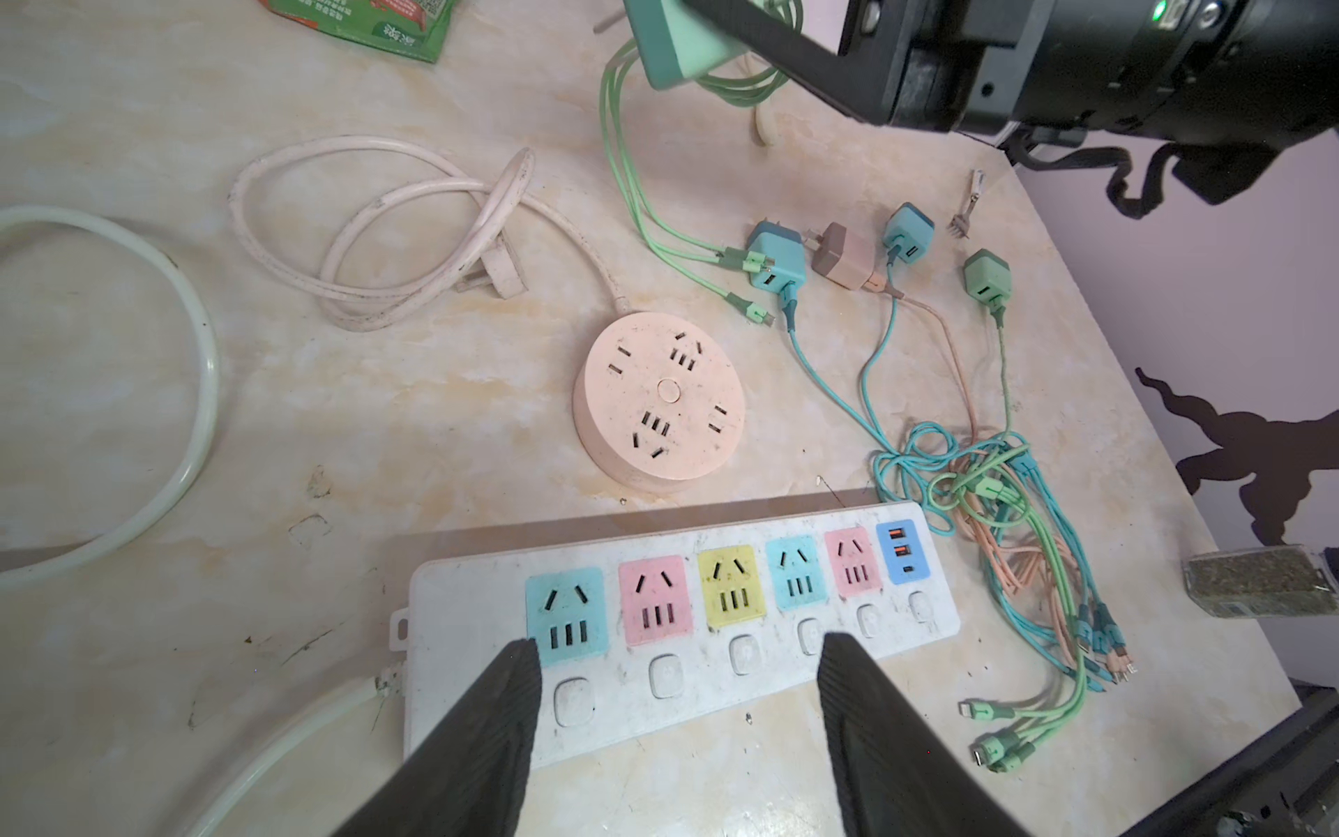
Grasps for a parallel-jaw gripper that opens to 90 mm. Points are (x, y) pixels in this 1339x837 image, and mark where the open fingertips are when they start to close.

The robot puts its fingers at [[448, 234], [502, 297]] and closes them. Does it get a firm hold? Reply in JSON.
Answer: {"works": true}

